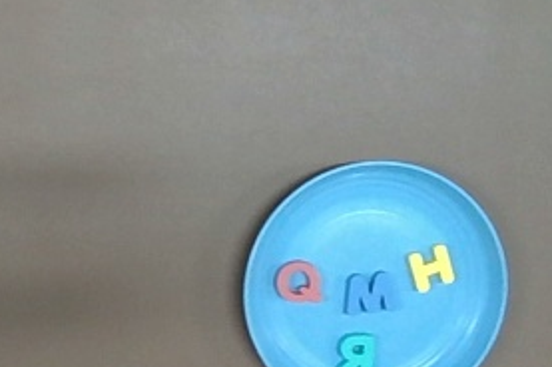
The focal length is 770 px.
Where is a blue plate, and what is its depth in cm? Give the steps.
Location: (373, 280)
Edges: (244, 290), (507, 290)
Size in the image = 507 − 244 = 263 px
Physical size ≈ 19.7 cm
Depth = focal length × physical size ÷ size in the image = 770 × 19.7 ÷ 263 = 57.7 cm
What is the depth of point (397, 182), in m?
0.58
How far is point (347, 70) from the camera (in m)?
0.57
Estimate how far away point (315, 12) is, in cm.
56.8
